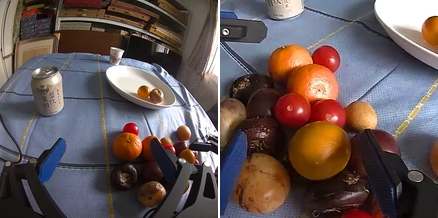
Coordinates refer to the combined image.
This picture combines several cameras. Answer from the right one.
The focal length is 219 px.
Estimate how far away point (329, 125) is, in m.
0.127
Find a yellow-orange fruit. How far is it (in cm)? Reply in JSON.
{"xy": [319, 151], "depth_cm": 11.7}
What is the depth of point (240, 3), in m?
0.457
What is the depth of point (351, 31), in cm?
30.4
